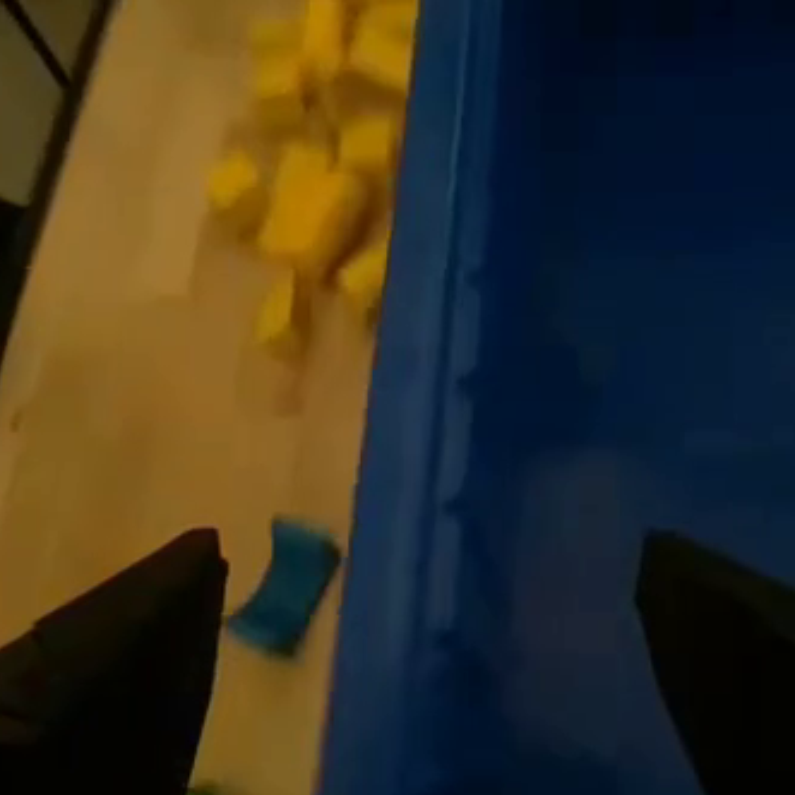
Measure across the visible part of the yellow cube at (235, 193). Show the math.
True size ≈ 4.7 cm
Endpoints: (227, 154), (244, 231)
Apparent size = √((244 - 227)² + (231 - 154)²) = 79 px
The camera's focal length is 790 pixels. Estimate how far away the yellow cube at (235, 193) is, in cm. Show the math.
Depth = focal length · true size / apparent size = 790 · 4.7 / 79 = 47.0 cm
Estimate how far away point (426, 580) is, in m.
0.169
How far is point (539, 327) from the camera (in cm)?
40.3
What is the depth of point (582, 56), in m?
0.459
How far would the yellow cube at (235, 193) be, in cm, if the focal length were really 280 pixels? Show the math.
Depth = focal length · true size / apparent size = 280 · 4.7 / 79 = 16.7 cm
